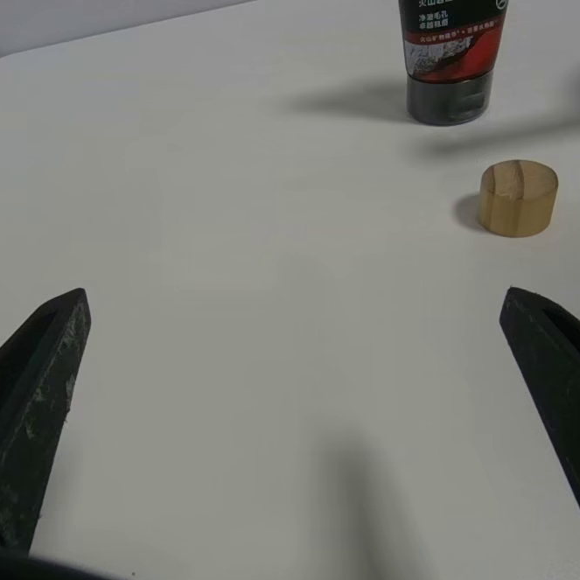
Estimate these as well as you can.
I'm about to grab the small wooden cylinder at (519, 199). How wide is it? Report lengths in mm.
~31 mm

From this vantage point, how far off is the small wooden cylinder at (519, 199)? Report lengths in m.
~0.241 m

